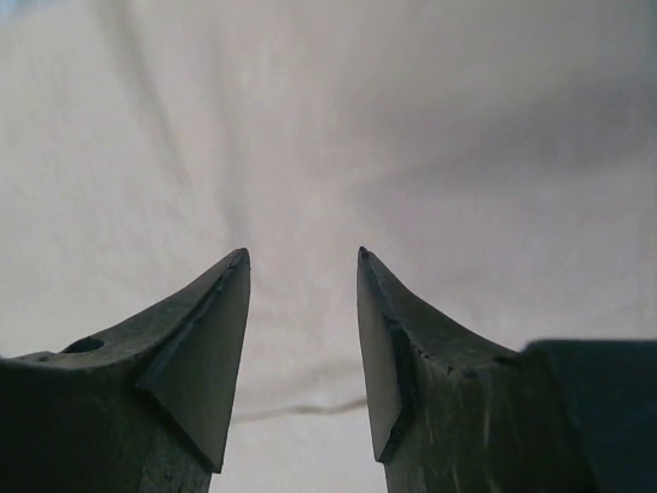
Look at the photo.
Operator: I need to line up with the tan cloth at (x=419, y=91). How far sideways, in inches? Use signs: + is left.
Robot: -1.8
Operator: Question for the scene: gripper goes 6 inches ahead in its facing direction — is the tan cloth still beyond it? Answer yes or no.
Robot: No.
